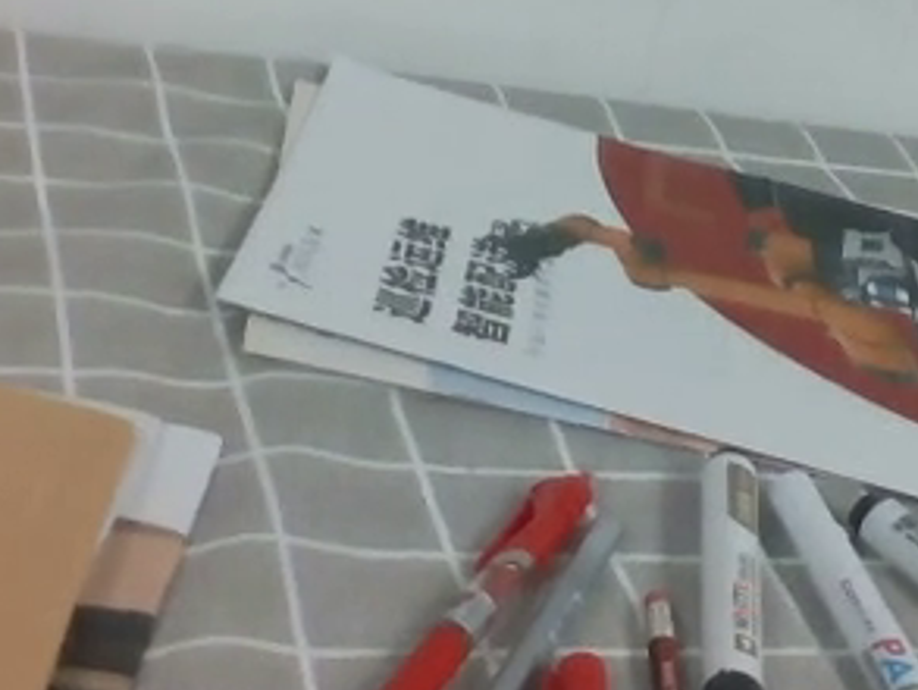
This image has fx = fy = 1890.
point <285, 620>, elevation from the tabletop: 0 cm
